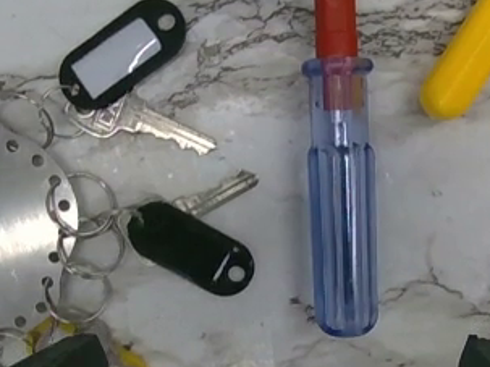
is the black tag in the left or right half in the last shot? left
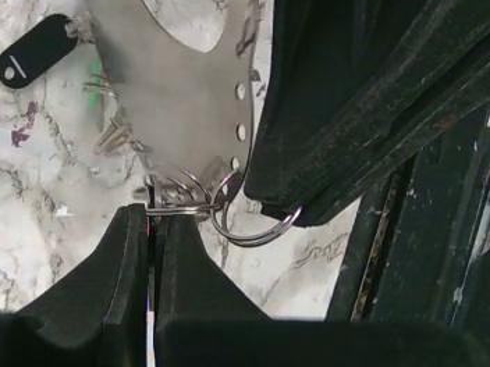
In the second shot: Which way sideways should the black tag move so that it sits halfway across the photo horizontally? right
